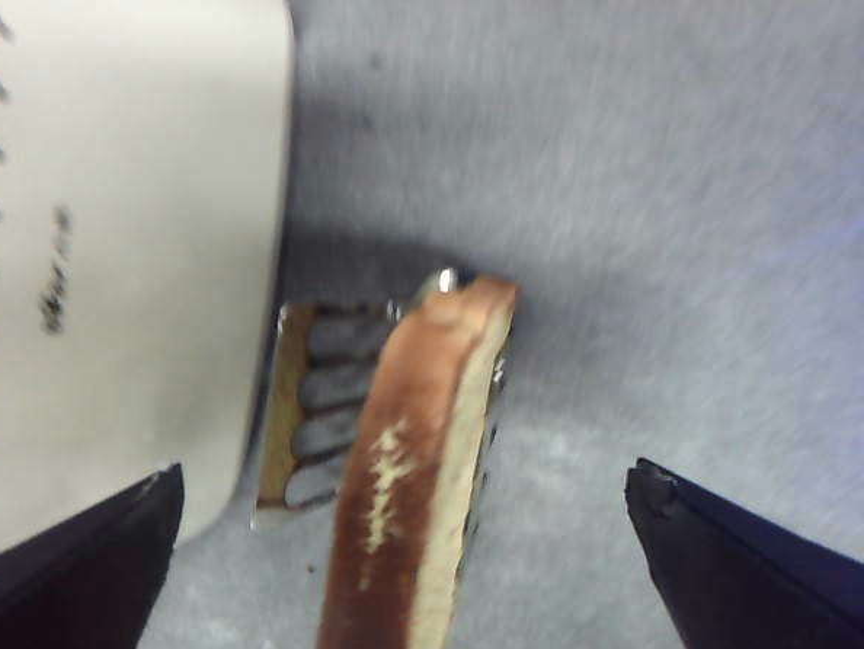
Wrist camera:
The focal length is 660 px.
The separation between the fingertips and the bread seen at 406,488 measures 0.007 metres.
